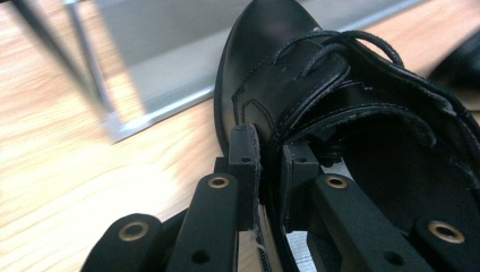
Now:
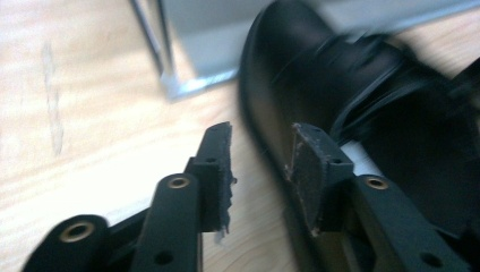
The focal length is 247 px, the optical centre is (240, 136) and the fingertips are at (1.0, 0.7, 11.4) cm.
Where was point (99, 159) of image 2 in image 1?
[38, 219]
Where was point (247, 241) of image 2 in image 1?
out of view
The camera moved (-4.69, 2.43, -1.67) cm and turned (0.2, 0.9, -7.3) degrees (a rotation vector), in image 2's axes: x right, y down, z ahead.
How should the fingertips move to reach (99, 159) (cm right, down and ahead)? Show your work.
Match in image 1: (38, 219)
Lens distortion: small
Without the rotation = (38, 219) rotated by (-0.2, -0.9, 7.3) degrees = (22, 194)
Disparity in x = 22 - 99 = -77 px
Pixels from centre = 22 - 240 = -218 px
Depth = (focal length * move right - pixels from centre * move ahead) / disparity = (247 * (-4.69) - (-218) * (-1.67)) / (-77) = (-1158.43 - 364.06) / (-77) = -1522.49 / (-77) = 19.8 cm
Right of the camera ≈ -11.5 cm
Down from the camera ≈ 1.9 cm
From the fingertips = (right, down, depth) - fingertips = (-11.5, 1.9, 19.8) - (1.0, 0.7, 11.4) = (-12.5, 1.2, 8.4) cm
Between the fingers? no
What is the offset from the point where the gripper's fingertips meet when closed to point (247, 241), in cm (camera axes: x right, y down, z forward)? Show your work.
Match in image 1: out of view, so can't triangulate
Depth by eye ≈ 16.7 cm
Right of the camera = (x - centre x) * depth / focal length = (247 - 240) * 16.7 / 247 = 0.5 cm
Down from the camera = (y - centre y) * depth / focal length = (241 - 136) * 16.7 / 247 = 7.1 cm
From the fingertips = (right, down, depth) - fingertips = (0.5, 7.1, 16.7) - (1.0, 0.7, 11.4) = (-0.5, 6.4, 5.3) cm
Between the fingers? no
